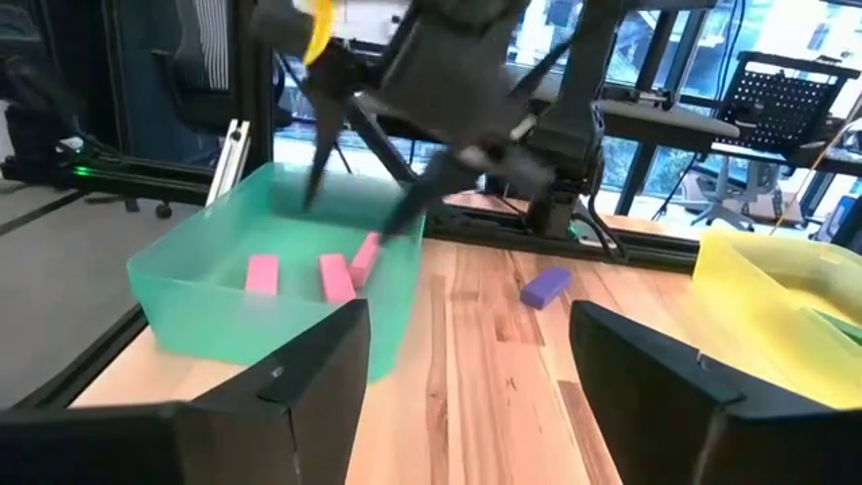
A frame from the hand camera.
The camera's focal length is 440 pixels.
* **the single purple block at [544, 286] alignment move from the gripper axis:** 96 millimetres right, then 146 millimetres down
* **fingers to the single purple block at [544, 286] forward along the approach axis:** 314 millimetres
